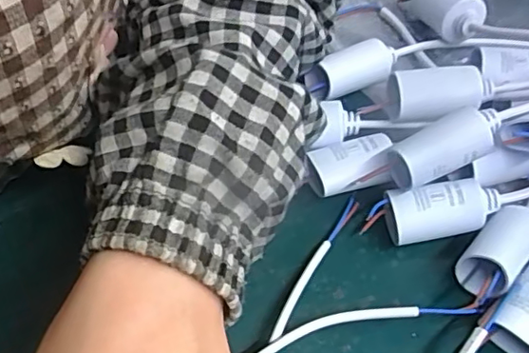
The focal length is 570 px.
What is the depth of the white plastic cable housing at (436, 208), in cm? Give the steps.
Edge pixels: (386, 221), (500, 198)
Physical size: about 5.9 cm
Size in the image = sqrt((500 - 386)^2 + (221 - 198)^2) = 116 px
Distance from the camera = focal length * physical size / size in the image = 570 * 5.9 / 116 = 29.0 cm
